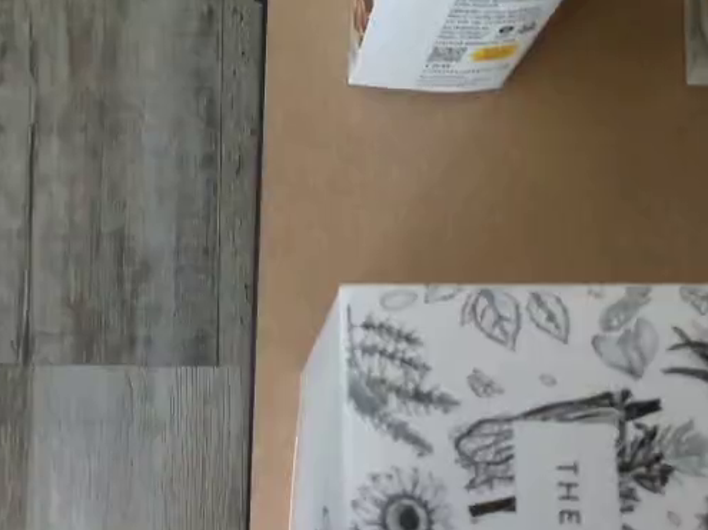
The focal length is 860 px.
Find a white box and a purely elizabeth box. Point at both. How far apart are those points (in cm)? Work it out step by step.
White box: pixel (445, 22), depth ~ 26.9 cm
Purely elizabeth box: pixel (502, 445), depth ~ 12.6 cm
Offset in the image plane ~ 11.1 cm
Depth offset = 26.9 - 12.6 = 14.3 cm
Distance = sqrt(offset in the image plane**2 + depth offset**2) = sqrt(11.1**2 + 14.3**2) = 18.1 cm
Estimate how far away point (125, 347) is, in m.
0.386
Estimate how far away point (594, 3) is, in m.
0.332
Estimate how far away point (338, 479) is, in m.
0.135
